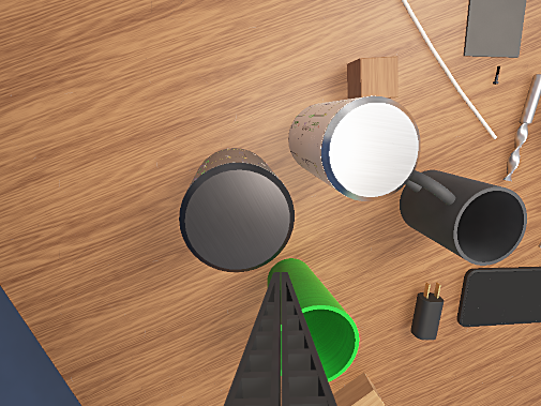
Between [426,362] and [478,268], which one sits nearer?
[478,268]

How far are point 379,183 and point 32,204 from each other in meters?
0.291

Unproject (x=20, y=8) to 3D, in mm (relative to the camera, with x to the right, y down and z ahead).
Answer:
(-193, -152, 266)

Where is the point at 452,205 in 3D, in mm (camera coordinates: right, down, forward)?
(150, 1, 270)

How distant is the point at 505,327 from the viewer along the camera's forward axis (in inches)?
16.00

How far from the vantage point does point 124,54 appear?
28.3 centimetres

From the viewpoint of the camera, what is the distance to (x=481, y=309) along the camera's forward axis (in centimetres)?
38.5

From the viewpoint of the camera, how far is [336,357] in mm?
270

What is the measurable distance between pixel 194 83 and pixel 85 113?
3.72 inches

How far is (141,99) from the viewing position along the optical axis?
0.293m

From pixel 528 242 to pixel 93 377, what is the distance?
1.620ft

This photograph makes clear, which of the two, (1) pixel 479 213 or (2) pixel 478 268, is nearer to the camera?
(1) pixel 479 213

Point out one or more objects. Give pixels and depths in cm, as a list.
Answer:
- plug [427,314]: 36.0 cm
- mug [479,223]: 31.7 cm
- can [236,212]: 21.5 cm
- cup [321,324]: 30.6 cm
- block [373,77]: 27.8 cm

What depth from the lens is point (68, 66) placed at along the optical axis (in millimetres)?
280

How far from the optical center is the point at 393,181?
210 mm

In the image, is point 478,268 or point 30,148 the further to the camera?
point 478,268

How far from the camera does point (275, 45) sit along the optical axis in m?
0.295

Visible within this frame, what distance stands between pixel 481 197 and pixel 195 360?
0.330 metres
